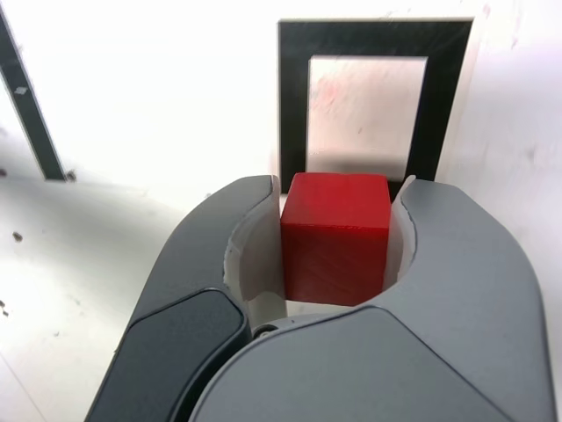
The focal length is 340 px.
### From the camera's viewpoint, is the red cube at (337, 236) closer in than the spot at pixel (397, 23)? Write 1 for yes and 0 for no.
1

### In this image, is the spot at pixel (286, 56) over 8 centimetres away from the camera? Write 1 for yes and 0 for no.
1

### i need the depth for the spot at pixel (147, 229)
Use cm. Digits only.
27.6

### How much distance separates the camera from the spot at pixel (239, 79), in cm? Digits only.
20.2

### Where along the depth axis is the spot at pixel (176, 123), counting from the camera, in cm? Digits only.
22.4

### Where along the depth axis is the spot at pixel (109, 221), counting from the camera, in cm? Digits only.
27.9

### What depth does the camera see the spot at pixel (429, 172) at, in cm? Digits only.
21.0

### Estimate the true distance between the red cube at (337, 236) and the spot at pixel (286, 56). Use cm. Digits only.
12.1

